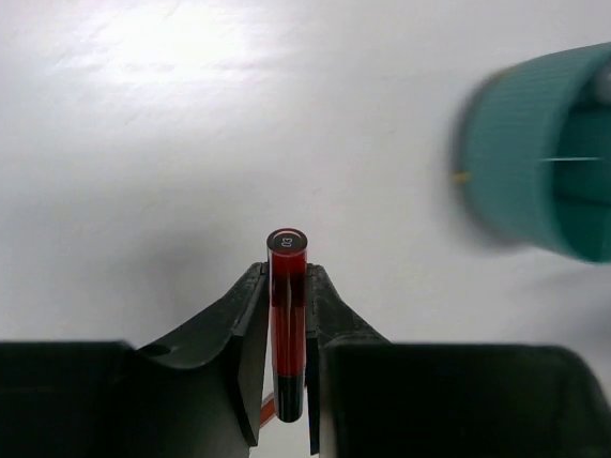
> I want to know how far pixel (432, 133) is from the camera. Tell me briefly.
Depth: 34.3 cm.
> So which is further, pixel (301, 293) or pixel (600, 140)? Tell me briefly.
Probably pixel (600, 140).
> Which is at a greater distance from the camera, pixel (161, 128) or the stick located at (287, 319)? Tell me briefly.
Pixel (161, 128) is more distant.
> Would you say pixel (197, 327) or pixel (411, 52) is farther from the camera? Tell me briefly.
I think pixel (411, 52).
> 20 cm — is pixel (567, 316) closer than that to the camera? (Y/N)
N.
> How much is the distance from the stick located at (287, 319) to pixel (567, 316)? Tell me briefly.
They're about 41.6 cm apart.
